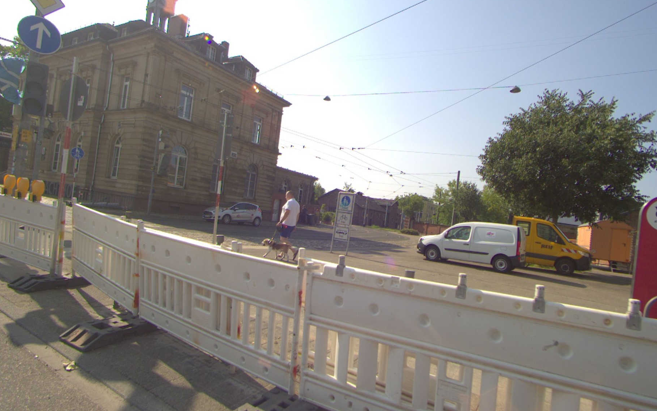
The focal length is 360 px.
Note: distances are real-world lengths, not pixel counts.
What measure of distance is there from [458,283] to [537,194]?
1100 centimetres

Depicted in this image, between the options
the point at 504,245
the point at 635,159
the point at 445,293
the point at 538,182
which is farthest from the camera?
the point at 538,182

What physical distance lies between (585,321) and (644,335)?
209cm

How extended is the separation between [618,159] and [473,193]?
86.3 feet

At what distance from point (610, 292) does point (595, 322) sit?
21.4 feet

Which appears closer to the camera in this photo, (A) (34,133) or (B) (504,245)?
(B) (504,245)

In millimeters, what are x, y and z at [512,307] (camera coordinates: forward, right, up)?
(6683, 3489, -1860)

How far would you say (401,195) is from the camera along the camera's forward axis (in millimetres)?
57663

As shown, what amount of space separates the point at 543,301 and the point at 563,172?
1326 centimetres

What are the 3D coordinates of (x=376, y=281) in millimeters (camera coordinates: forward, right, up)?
(7720, 1052, -1591)

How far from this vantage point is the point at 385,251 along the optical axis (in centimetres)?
1717

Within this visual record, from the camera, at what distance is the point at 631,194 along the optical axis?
1705cm

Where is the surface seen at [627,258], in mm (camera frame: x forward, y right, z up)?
(21214, 18062, -3092)

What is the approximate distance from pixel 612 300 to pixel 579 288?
1.68 meters

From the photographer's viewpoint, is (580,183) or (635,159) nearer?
(635,159)

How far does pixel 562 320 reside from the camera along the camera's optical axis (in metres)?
6.19

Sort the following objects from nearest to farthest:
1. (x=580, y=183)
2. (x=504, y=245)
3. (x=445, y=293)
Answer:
(x=445, y=293), (x=504, y=245), (x=580, y=183)

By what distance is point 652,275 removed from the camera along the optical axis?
4.44m

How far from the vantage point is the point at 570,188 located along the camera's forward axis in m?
16.4

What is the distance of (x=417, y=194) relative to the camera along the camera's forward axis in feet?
184

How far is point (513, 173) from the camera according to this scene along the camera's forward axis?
58.7ft

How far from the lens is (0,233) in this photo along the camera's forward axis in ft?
18.7

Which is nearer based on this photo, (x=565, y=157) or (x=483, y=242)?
(x=483, y=242)
